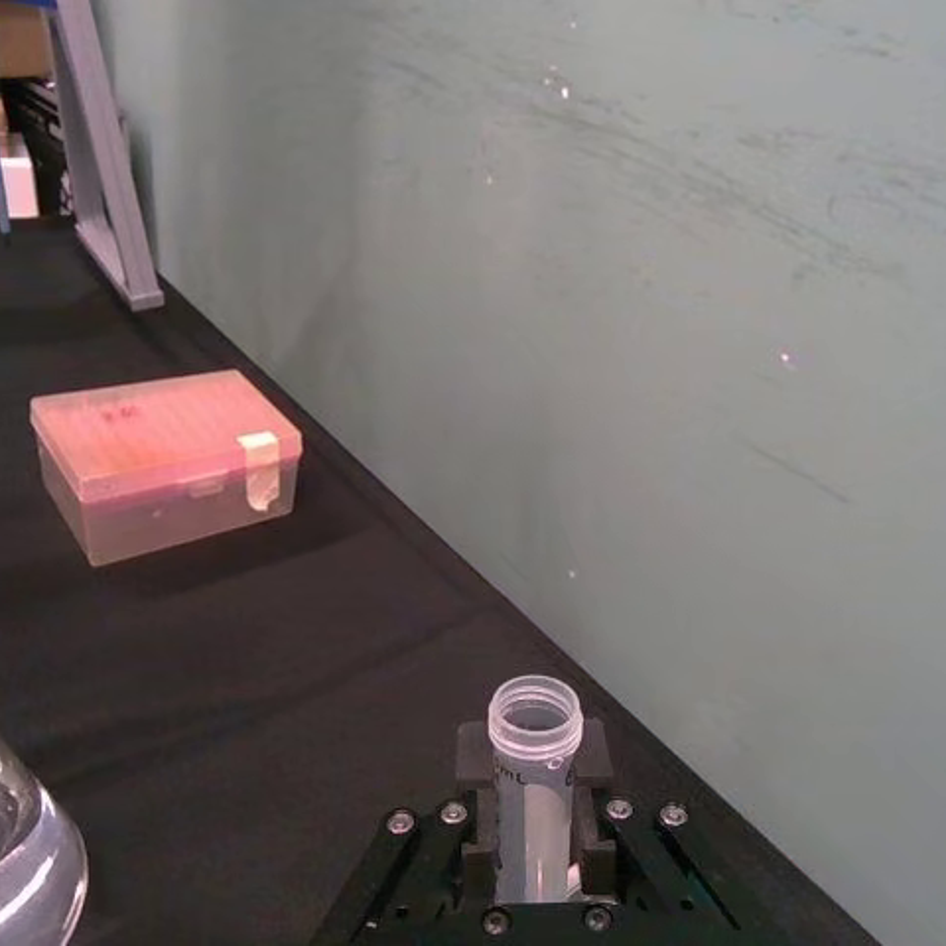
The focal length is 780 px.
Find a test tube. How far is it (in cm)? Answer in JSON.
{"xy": [535, 710], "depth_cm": 15.3}
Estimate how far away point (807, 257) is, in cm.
61.9
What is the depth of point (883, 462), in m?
0.614
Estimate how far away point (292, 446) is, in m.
0.425
